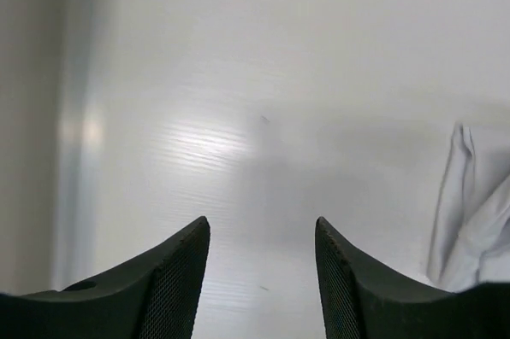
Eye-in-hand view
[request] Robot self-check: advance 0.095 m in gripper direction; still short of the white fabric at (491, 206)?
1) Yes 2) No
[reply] 1
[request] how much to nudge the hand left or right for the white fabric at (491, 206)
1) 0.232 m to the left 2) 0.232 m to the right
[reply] 2
